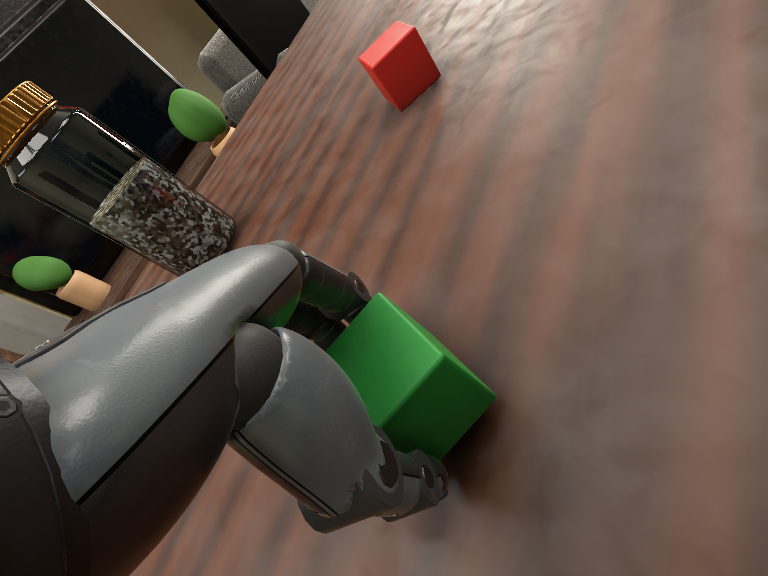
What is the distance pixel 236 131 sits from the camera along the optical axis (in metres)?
0.728

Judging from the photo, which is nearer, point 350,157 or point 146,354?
point 146,354

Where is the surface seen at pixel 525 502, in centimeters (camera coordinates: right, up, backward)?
(5.5, -8.3, -14.5)

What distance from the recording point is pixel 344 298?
163mm

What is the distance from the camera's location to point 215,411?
0.068 metres

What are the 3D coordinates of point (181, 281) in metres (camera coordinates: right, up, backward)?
(-0.048, 0.002, -0.089)

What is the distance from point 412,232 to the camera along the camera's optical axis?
0.873 ft

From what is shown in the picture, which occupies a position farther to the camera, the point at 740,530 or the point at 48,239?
the point at 48,239

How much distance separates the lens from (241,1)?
1.506m

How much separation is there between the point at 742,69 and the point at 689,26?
0.053 m

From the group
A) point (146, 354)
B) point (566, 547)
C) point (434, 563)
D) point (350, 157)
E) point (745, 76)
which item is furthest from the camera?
point (350, 157)

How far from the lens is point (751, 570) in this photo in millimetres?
106

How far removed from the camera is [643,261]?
0.539 ft

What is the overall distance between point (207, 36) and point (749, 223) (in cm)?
454.5

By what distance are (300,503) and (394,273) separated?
0.172 metres

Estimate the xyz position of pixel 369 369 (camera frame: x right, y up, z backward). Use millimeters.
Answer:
(-6, -32, -147)

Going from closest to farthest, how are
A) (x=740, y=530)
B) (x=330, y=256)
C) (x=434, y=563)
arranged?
(x=740, y=530)
(x=434, y=563)
(x=330, y=256)

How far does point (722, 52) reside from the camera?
0.193 metres

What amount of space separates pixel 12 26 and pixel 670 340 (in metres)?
2.559

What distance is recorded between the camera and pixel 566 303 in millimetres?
175

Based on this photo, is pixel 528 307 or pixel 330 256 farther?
pixel 330 256

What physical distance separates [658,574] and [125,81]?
251.8 cm

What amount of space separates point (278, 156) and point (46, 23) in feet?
6.678
